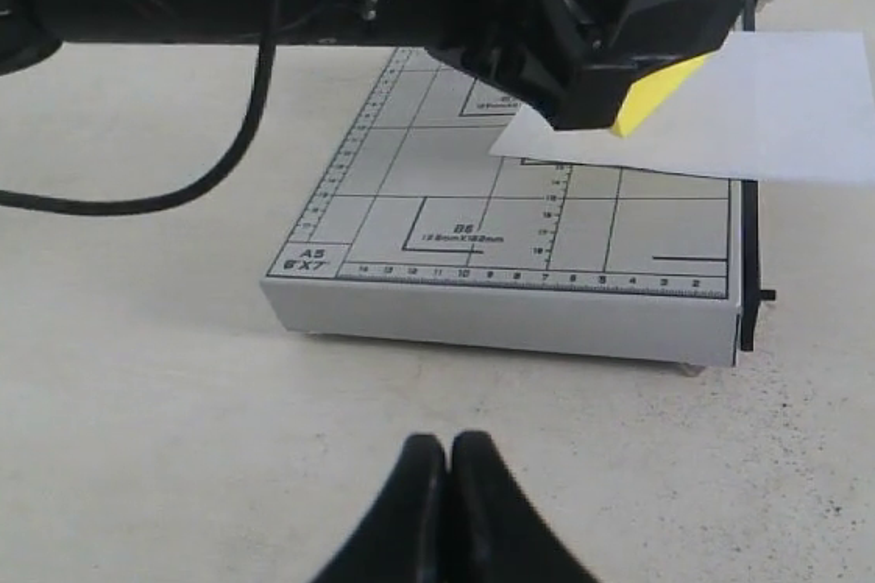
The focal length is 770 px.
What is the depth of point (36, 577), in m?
0.273
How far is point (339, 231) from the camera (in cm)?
31.5
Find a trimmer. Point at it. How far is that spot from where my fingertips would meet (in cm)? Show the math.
Where the fingertips would meet: pixel (447, 485), depth: about 12.0 cm
Trimmer: pixel (501, 253), depth: about 28.5 cm
Forward = object depth - fingertip depth = 28.5 - 12.0 = 16.5 cm
Right of the fingertips: about 1.9 cm
Down from the fingertips: about -4.2 cm
Distance = sqrt(forward^2 + right^2 + down^2) = sqrt(16.5^2 + 1.9^2 + (-4.2)^2) = 17.1 cm
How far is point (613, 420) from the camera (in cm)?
26.7
